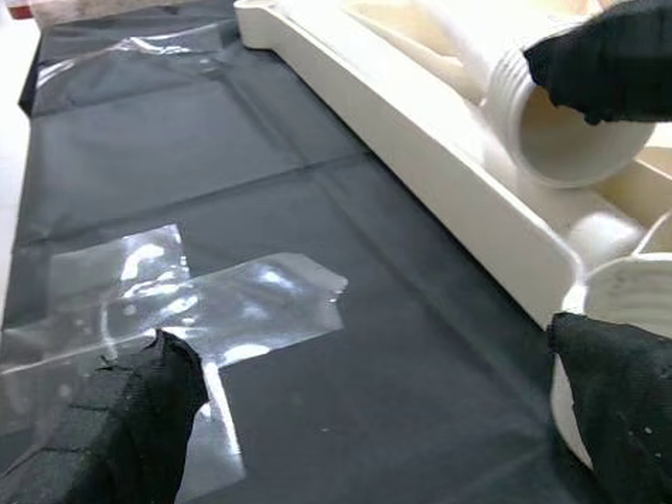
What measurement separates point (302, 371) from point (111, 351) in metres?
0.07

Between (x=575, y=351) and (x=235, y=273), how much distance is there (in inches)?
6.61

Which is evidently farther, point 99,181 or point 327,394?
point 99,181

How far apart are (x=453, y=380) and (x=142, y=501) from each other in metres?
0.12

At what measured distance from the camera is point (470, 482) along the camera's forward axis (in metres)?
0.15

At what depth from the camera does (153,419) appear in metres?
0.08

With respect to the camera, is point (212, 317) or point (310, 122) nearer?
point (212, 317)

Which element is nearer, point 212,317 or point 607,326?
point 607,326

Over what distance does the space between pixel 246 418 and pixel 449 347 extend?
70 mm

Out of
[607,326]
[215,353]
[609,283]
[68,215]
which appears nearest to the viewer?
[607,326]

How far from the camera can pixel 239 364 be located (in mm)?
195

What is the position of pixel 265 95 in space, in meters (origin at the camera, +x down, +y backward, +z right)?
(-0.109, -0.414, -0.049)

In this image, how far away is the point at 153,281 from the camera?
0.790 feet

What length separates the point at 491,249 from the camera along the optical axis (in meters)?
0.22

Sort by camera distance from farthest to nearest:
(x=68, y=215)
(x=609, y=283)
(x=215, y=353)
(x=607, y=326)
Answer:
(x=68, y=215) → (x=215, y=353) → (x=609, y=283) → (x=607, y=326)

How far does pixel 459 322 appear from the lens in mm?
200

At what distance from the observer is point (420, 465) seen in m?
0.16

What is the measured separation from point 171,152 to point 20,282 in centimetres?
12.8

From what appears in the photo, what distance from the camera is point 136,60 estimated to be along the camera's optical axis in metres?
0.53

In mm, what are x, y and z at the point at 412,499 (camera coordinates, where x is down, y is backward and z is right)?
(65, -147, 20)

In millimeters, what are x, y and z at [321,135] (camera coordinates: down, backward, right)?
(-68, -344, -8)

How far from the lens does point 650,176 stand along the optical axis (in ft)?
0.60
